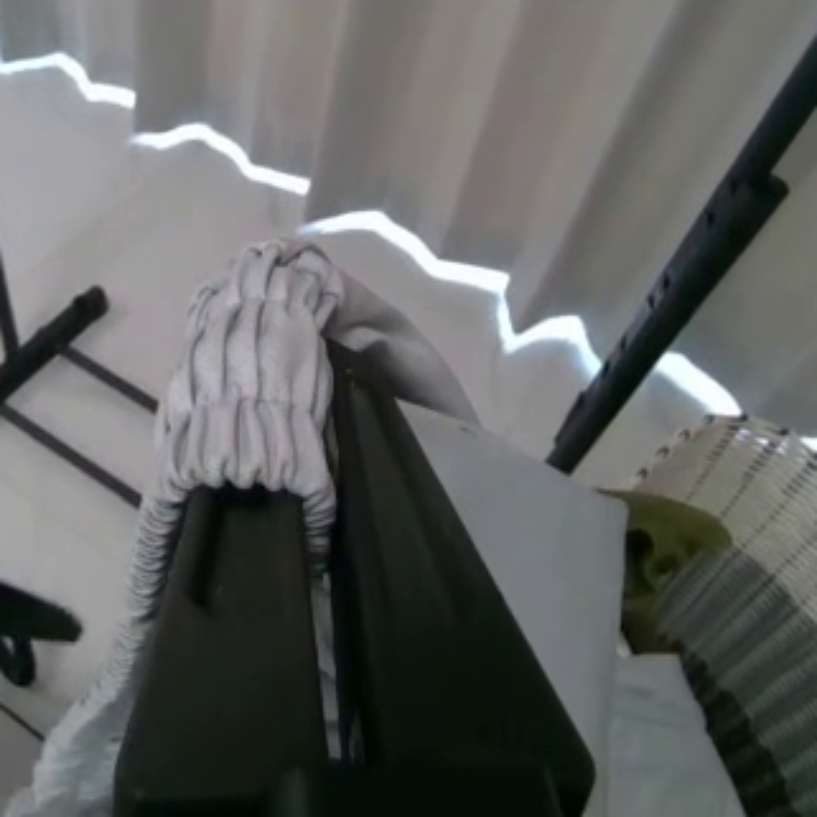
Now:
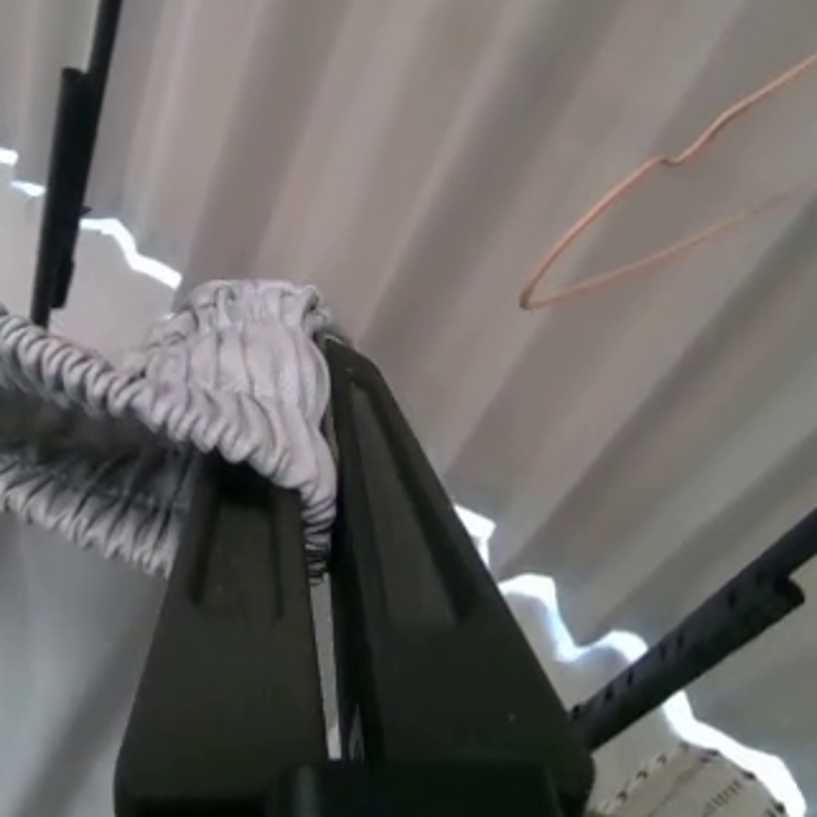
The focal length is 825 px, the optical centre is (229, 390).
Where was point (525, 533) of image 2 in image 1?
[539, 272]
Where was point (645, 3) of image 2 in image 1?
out of view
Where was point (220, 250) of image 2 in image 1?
[167, 47]
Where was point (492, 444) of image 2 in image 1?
[488, 183]
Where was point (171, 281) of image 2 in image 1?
[129, 96]
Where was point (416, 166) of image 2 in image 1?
out of view
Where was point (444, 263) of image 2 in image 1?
out of view
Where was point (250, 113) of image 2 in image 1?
out of view
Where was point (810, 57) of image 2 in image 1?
out of view
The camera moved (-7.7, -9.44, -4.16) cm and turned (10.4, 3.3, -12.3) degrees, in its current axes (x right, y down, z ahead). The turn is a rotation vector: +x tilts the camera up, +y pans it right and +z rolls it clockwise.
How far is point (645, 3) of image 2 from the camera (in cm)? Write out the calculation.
Match in image 1: out of view, so can't triangulate
Estimated depth ≈ 101.8 cm
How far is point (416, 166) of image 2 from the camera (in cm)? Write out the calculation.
Match in image 1: out of view, so can't triangulate
Estimated depth ≈ 131.6 cm
